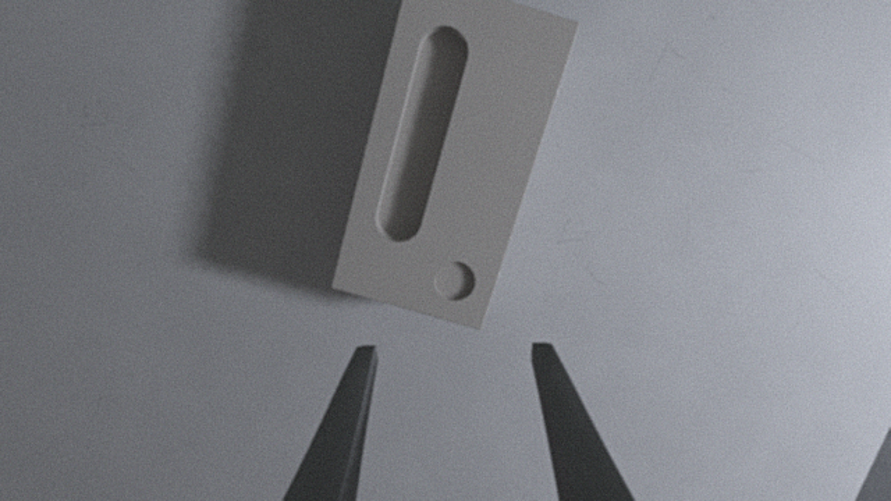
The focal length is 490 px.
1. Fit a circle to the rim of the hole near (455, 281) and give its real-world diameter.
about 0.021 meters
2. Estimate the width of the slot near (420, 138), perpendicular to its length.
about 0.023 meters
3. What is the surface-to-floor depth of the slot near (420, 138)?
about 0.010 meters
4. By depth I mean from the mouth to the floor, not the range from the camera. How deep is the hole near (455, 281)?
about 0.003 meters
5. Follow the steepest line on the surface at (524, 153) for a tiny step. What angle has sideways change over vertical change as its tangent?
about 90 degrees
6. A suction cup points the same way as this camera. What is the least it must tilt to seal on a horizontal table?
about 12 degrees
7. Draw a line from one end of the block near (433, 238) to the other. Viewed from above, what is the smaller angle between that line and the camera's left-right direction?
about 74 degrees
